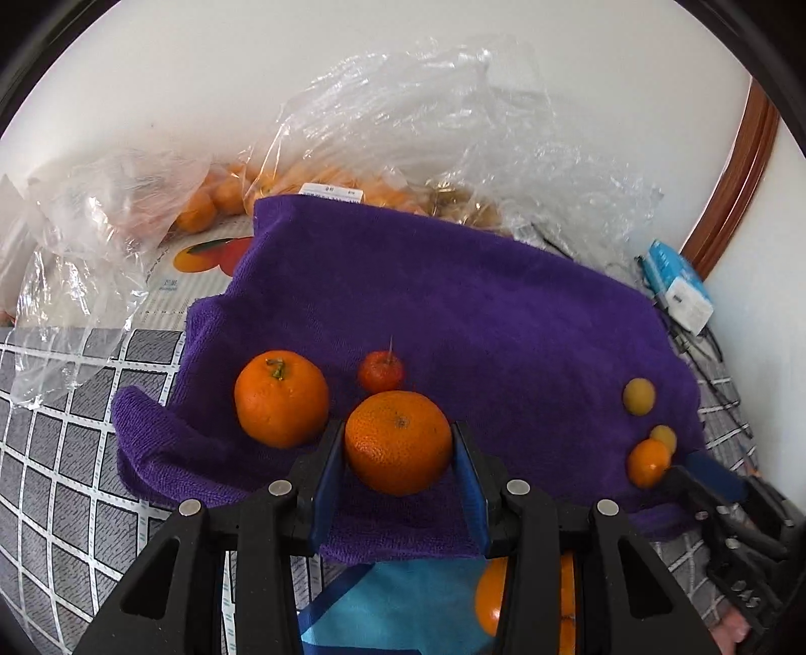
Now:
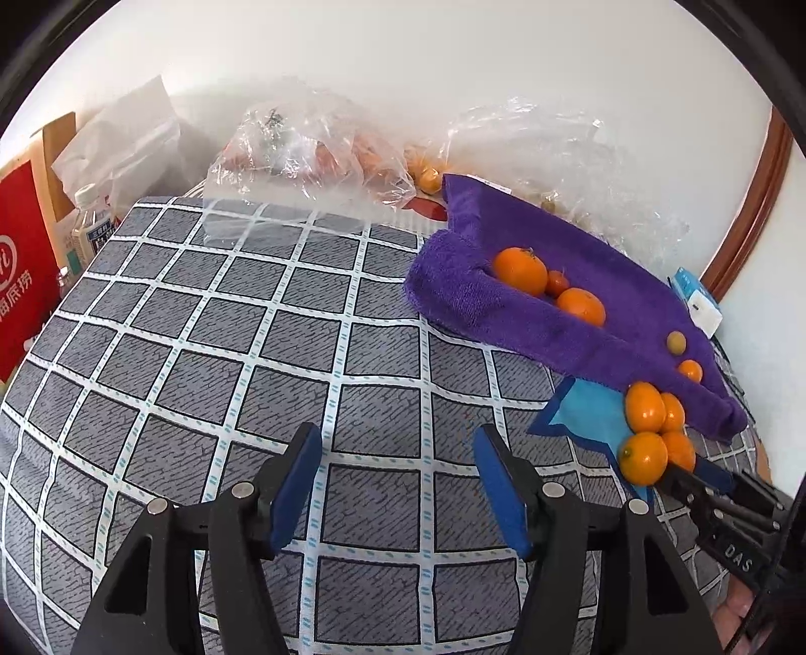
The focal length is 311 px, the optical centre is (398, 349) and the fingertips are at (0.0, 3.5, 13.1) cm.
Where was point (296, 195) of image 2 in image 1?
[76, 312]
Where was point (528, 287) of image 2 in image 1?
[272, 433]
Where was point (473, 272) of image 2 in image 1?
[144, 464]
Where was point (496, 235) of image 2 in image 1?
[308, 289]
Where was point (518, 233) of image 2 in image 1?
[358, 271]
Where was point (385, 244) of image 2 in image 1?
[137, 368]
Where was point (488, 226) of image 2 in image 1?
[293, 277]
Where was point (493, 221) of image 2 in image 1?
[307, 264]
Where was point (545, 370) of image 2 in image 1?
[309, 563]
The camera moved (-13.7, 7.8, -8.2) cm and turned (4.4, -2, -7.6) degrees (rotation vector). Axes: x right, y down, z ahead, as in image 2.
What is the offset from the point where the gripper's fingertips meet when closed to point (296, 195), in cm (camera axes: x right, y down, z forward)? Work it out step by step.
In image 1: (76, 312)
Lens distortion: too large to triangulate
Estimated depth ≈ 21.9 cm
Right of the camera ≈ -8.3 cm
Down from the camera ≈ -12.5 cm
Offset = (right, down, depth) − fingertips = (-8.3, -12.5, 21.9) − (0.0, 3.5, 13.1) = (-8.3, -16.0, 8.8) cm
Would the fingertips close on that exact spot? no
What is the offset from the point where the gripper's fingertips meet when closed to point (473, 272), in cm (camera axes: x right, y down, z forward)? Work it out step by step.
In image 1: (144, 464)
Lens distortion: too large to triangulate
Estimated depth ≈ 16.0 cm
Right of the camera ≈ 4.0 cm
Down from the camera ≈ -4.1 cm
Offset = (right, down, depth) − fingertips = (4.0, -4.1, 16.0) − (0.0, 3.5, 13.1) = (4.0, -7.6, 2.9) cm
Would the fingertips close on that exact spot? no
